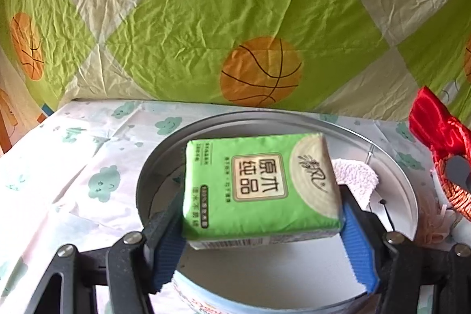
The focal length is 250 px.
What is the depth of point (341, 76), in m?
0.461
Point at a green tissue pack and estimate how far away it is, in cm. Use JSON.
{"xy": [267, 189], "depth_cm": 9.9}
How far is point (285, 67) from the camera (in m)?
0.435
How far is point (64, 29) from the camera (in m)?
0.353
